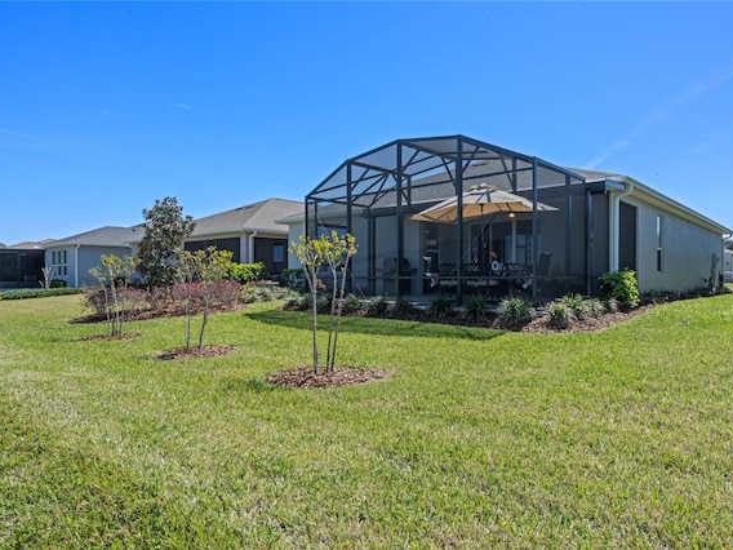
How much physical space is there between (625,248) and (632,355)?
758 cm

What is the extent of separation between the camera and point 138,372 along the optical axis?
19.5ft

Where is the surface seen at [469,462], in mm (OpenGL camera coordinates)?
(663, -1213, -3101)

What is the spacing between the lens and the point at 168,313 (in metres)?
13.2

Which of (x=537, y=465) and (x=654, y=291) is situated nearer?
(x=537, y=465)

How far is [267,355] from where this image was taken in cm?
692

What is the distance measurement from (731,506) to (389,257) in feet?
41.0

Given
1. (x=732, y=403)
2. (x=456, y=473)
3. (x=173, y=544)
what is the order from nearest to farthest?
(x=173, y=544)
(x=456, y=473)
(x=732, y=403)

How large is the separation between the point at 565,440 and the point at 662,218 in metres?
14.5

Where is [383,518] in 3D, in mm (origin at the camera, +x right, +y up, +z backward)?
(90, -1250, -2459)

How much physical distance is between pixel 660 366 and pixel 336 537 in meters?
4.96

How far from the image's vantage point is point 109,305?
11.8m

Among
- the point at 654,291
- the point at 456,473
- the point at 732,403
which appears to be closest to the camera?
the point at 456,473

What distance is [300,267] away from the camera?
63.0ft

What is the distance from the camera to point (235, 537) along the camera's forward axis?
2318 millimetres

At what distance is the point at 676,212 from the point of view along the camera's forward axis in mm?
15917

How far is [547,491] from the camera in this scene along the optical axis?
271 centimetres

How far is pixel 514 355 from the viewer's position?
649 cm

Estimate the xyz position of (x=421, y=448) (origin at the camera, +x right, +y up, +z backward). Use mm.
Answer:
(384, -1214, -3351)

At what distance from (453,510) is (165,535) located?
1.47m

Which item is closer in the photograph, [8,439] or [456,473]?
[456,473]

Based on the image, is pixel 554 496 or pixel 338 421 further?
pixel 338 421

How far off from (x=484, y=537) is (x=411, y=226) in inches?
561
